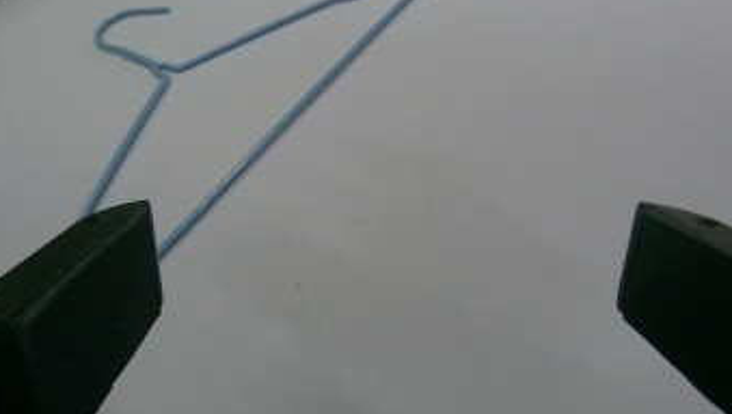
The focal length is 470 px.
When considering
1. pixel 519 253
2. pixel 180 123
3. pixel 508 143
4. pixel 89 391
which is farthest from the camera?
pixel 180 123

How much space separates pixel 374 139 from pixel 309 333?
117 mm

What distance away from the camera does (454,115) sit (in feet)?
0.91

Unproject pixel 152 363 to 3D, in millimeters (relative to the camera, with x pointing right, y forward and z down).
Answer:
(-97, 209, 71)

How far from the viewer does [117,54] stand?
33.4cm

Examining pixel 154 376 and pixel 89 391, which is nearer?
pixel 89 391

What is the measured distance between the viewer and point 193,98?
302 millimetres

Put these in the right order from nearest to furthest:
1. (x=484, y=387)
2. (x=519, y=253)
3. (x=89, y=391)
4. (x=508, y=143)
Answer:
1. (x=89, y=391)
2. (x=484, y=387)
3. (x=519, y=253)
4. (x=508, y=143)

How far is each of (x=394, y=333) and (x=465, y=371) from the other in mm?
33

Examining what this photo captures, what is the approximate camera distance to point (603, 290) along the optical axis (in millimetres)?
214

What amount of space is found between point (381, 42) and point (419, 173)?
0.11 meters

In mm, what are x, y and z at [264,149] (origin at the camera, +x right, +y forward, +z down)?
(-60, 273, -34)

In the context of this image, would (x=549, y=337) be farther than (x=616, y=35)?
No

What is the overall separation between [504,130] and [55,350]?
247 mm

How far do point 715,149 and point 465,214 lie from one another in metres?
0.14

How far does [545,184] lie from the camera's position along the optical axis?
9.69 inches

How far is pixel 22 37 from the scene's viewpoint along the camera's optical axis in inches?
14.05

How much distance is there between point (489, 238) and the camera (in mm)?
231

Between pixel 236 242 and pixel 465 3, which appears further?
pixel 465 3

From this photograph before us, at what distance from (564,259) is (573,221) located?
23 millimetres

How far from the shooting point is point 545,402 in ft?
0.63

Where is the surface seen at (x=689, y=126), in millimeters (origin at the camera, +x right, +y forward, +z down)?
(175, 260, -44)

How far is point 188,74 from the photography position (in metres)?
0.32
